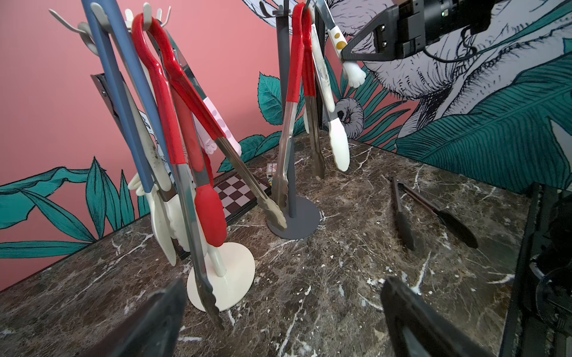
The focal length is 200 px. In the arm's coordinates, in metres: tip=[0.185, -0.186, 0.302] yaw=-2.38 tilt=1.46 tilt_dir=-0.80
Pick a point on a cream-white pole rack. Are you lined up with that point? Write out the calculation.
Cream-white pole rack: pixel (235, 272)
Spot straight below the gripper: below the picture
Offset right in the picture ≈ -0.123 m
Offset up in the picture ≈ 0.189 m
Picture right, in the arm's axes = (cos(yaw), sin(yaw)) = (cos(-2.38), sin(-2.38)) = (-0.724, -0.690)
Picture up, in the arm's axes = (-sin(yaw), cos(yaw)) = (0.690, -0.724)
Move = offset right * picture right + offset up * picture up = -0.123 * (-0.724, -0.690) + 0.189 * (0.690, -0.724) = (0.219, -0.052) m
Target = tip + move = (0.185, -0.186) + (0.219, -0.052) = (0.404, -0.238) m
Length of the move = sqrt(0.219^2 + (-0.052)^2) = 0.225 m
Lined up (within 0.02 m)? 0.225 >= 0.02, so no
